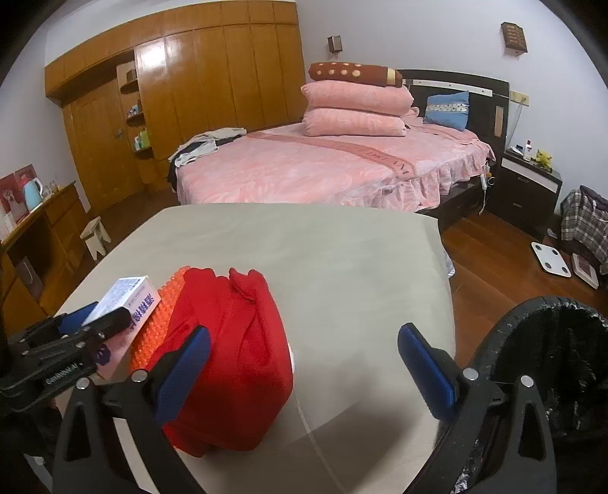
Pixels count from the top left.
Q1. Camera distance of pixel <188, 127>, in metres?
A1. The depth is 2.339m.

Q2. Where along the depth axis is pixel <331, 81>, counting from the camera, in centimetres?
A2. Pixel <331, 81> sits about 101.4cm away.

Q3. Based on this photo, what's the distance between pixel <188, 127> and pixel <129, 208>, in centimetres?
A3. Around 126.2cm, point to point.

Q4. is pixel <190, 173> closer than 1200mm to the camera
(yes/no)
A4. Yes.

